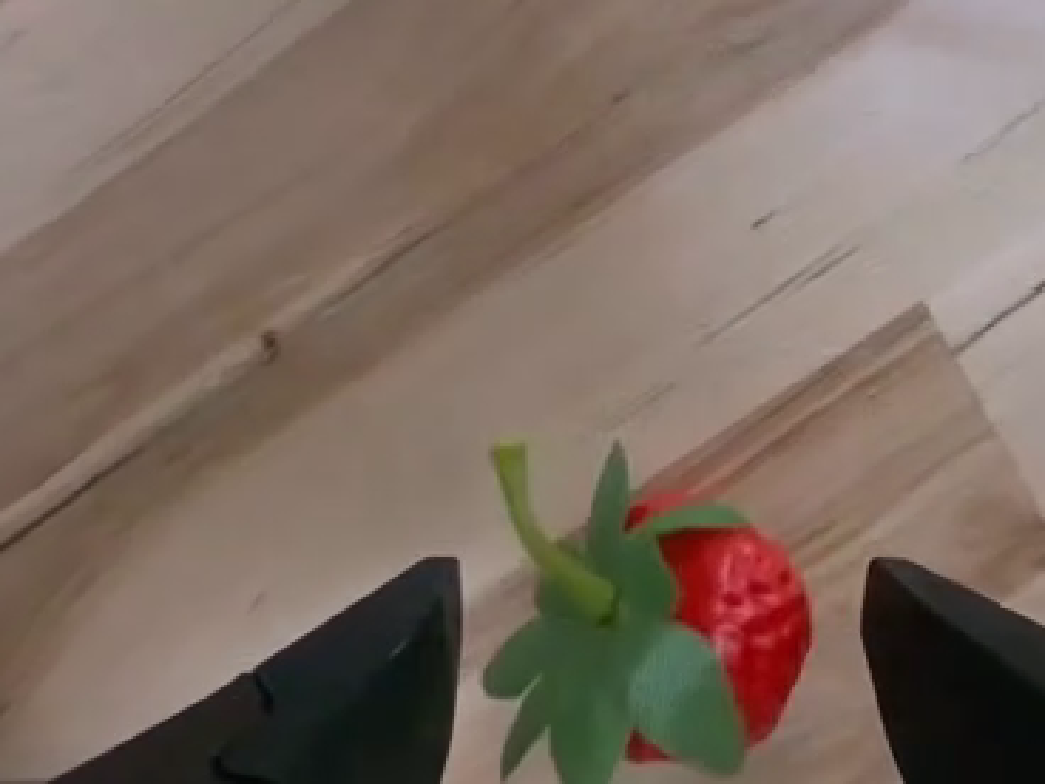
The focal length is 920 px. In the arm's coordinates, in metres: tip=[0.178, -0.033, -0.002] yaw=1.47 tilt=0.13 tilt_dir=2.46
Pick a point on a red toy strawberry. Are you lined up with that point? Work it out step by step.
Red toy strawberry: pixel (651, 663)
Where the gripper would land: (681, 606)
Offset right in the image ≈ -0.005 m
Offset up in the image ≈ -0.001 m
Image right, in the arm's axes = (cos(yaw), sin(yaw)) = (cos(1.47), sin(1.47)) = (0.101, 0.995)
Image up, in the arm's axes = (-sin(yaw), cos(yaw)) = (-0.995, 0.101)
Move = offset right × image right + offset up × image up = -0.005 × (0.101, 0.995) + (-0.001) × (-0.995, 0.101) = (0.000, -0.005) m
New position = tip + move = (0.178, -0.033) + (0.000, -0.005) = (0.178, -0.038) m
Distance to move = √(0.000² + (-0.005)²) = 0.005 m
Lined up (within 0.02 m)? 0.005 < 0.02, so yes
